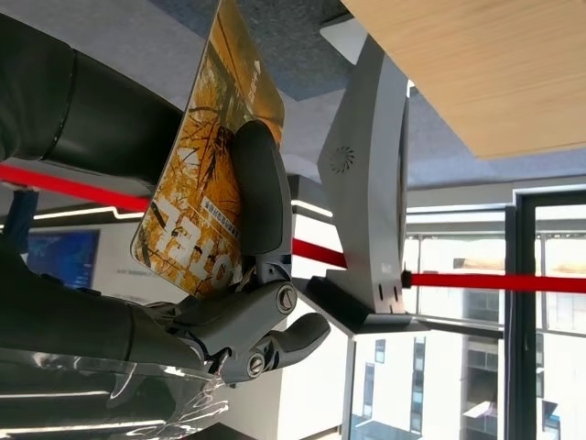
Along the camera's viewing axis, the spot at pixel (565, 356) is 2.7 m out.
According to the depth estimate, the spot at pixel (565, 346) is 2.7 m from the camera.
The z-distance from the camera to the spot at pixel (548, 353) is 2.7 m.
